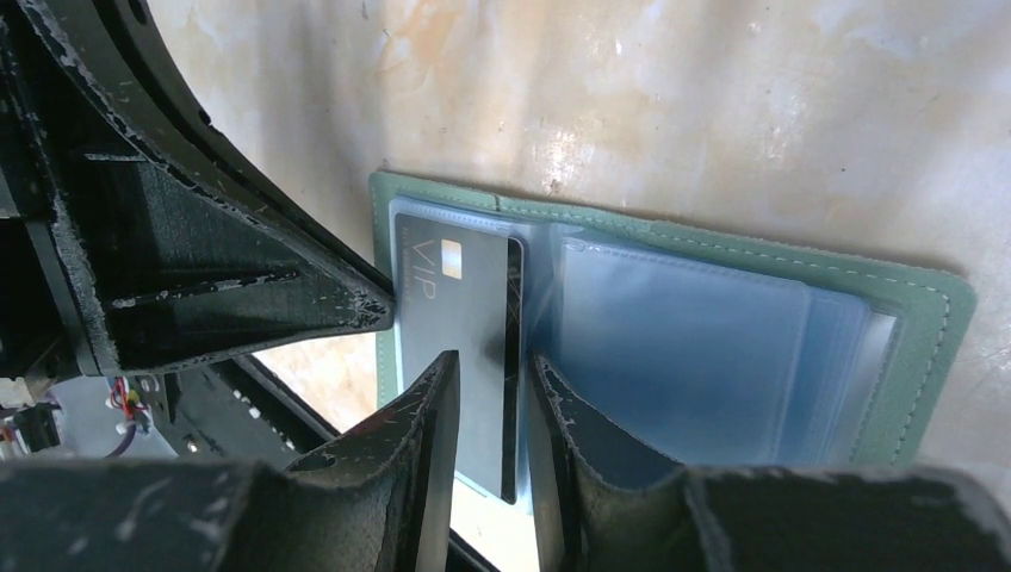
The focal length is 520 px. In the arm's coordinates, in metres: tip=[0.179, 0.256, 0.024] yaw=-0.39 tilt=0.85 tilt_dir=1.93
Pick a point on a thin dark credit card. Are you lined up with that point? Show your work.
Thin dark credit card: at (458, 265)
Going straight down, the gripper lands at: (498, 357)
Error right in the picture ≈ -0.016 m
Error up in the picture ≈ 0.025 m
Picture right, in the arm's axes = (cos(yaw), sin(yaw)) = (cos(-0.39), sin(-0.39)) = (0.925, -0.380)
Picture up, in the arm's axes = (-sin(yaw), cos(yaw)) = (0.380, 0.925)
Move = error right · picture right + error up · picture up = -0.016 · (0.925, -0.380) + 0.025 · (0.380, 0.925) = (-0.005, 0.029) m
Target = tip + move = (0.179, 0.256) + (-0.005, 0.029) = (0.174, 0.285) m
Distance to move = √((-0.005)² + 0.029²) = 0.029 m
Lined up (within 0.02 m)? 0.029 ≥ 0.02, so no
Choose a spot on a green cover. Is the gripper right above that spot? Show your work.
Green cover: at (924, 297)
Going straight down, the gripper lands at: (498, 357)
Error right in the picture ≈ 0.093 m
Error up in the picture ≈ 0.035 m
Picture right, in the arm's axes = (cos(yaw), sin(yaw)) = (cos(-0.39), sin(-0.39)) = (0.925, -0.380)
Picture up, in the arm's axes = (-sin(yaw), cos(yaw)) = (0.380, 0.925)
Move = error right · picture right + error up · picture up = 0.093 · (0.925, -0.380) + 0.035 · (0.380, 0.925) = (0.099, -0.003) m
Target = tip + move = (0.179, 0.256) + (0.099, -0.003) = (0.278, 0.253) m
Distance to move = √(0.099² + (-0.003)²) = 0.099 m
Lined up (within 0.02 m)? 0.099 ≥ 0.02, so no
